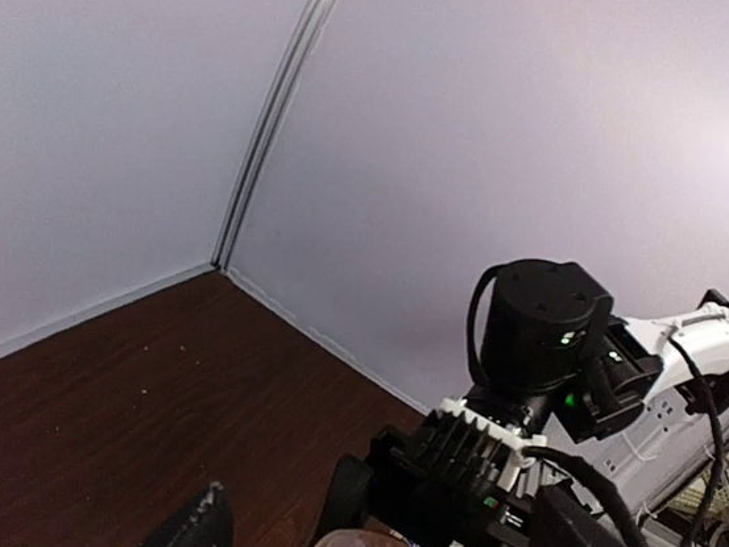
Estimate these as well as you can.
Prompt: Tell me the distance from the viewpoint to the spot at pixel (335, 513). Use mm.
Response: Approximately 194 millimetres.

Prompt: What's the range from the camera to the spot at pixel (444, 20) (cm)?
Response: Roughly 63.4 centimetres from the viewpoint.

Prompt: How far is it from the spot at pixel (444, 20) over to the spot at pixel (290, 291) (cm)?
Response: That's roughly 57.8 centimetres.

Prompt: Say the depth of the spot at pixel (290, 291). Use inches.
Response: Looks like 34.5 inches.

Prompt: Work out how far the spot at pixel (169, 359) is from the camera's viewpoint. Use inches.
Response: Roughly 24.0 inches from the viewpoint.

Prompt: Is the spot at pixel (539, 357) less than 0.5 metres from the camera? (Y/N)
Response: Y

